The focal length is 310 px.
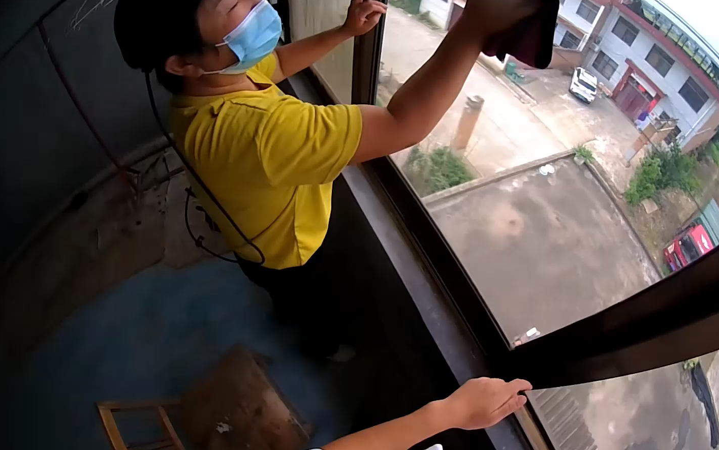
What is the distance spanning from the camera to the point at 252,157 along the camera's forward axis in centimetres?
40.5

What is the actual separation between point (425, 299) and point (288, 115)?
58.9 cm

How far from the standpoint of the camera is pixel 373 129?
433 millimetres

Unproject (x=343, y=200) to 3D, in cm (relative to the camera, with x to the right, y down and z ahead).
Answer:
(-5.8, -8.7, 113.1)

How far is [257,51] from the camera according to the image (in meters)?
0.370

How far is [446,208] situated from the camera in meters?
6.110

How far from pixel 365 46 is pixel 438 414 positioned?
0.828m

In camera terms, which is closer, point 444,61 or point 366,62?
point 444,61

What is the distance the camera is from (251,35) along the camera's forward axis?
1.126 feet

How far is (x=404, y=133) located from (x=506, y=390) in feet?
1.325

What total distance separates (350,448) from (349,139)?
42.9 cm

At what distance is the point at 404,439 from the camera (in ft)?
1.157

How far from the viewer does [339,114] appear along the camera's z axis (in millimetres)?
424

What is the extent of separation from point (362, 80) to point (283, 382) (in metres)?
1.328

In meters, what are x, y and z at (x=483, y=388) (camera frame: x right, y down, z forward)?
(0.175, 0.234, 0.381)

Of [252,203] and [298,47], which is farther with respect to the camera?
[298,47]

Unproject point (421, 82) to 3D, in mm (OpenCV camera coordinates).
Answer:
(83, -208, 416)

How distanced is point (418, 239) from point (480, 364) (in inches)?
15.09

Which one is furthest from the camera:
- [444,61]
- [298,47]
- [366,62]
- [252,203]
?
[366,62]

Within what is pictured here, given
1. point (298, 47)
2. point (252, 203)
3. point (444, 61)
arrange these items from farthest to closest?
point (298, 47) → point (252, 203) → point (444, 61)

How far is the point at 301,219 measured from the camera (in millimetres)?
646

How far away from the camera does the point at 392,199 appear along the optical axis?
92.6 centimetres
